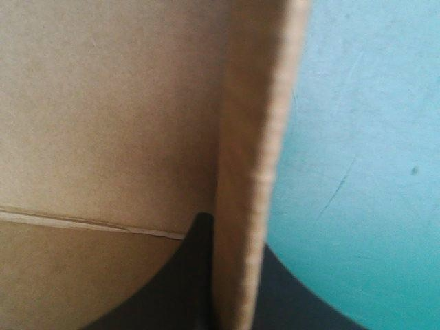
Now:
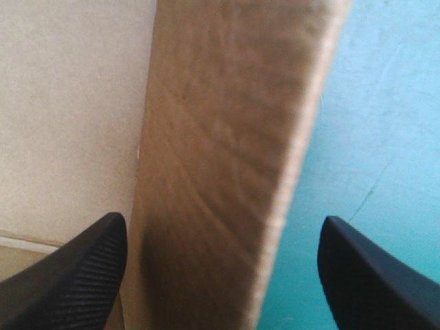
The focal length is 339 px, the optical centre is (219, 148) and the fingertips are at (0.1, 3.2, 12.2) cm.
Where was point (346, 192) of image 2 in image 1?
[320, 181]
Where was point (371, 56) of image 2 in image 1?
[337, 62]
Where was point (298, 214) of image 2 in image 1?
[280, 202]
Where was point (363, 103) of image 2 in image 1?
[332, 102]
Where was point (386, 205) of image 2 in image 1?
[356, 193]
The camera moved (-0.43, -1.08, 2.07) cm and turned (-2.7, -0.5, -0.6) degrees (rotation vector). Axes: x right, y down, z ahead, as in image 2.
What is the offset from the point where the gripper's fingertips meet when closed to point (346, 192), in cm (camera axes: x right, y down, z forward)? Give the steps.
Same point in image 1: (320, 181)
Lens distortion: small
Corrected for the turn = (320, 181) rotated by (2.7, 0.5, 0.6) degrees = (323, 166)
Disparity in y = 166 - 192 = -26 px
Pixels from centre = 166 - 148 = 18 px
Depth = (focal length * move down - pixels from centre * move ahead) / disparity = (339 * (-1.08) - 18 * 2.07) / (-26) = (-366.12 - 37.26) / (-26) = -403.38 / (-26) = 15.5 cm
Right of the camera = (x - centre x) * depth / focal length = (346 - 219) * 15.5 / 339 = 5.8 cm
Down from the camera = (y - centre y) * depth / focal length = (192 - 148) * 15.5 / 339 = 2.0 cm
Offset = (right, down, depth) - fingertips = (5.8, 2.0, 15.5) - (0.1, 3.2, 12.2) = (5.7, -1.2, 3.3) cm
Between the fingers? no
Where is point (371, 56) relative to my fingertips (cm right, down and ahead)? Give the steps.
Same point in image 1: (337, 62)
Lens distortion: small
Corrected for the turn = (337, 62) rotated by (2.7, 0.5, 0.6) degrees = (343, 46)
Disparity in x = 343 - 371 = -28 px
Pixels from centre = 343 - 219 = 124 px
Depth = (focal length * move right - pixels from centre * move ahead) / disparity = (339 * (-0.43) - 124 * 2.07) / (-28) = (-145.77 - 256.68) / (-28) = -402.45 / (-28) = 14.4 cm
Right of the camera = (x - centre x) * depth / focal length = (371 - 219) * 14.4 / 339 = 6.5 cm
Down from the camera = (y - centre y) * depth / focal length = (56 - 148) * 14.4 / 339 = -3.9 cm
Offset = (right, down, depth) - fingertips = (6.5, -3.9, 14.4) - (0.1, 3.2, 12.2) = (6.4, -7.1, 2.2) cm
Between the fingers? no
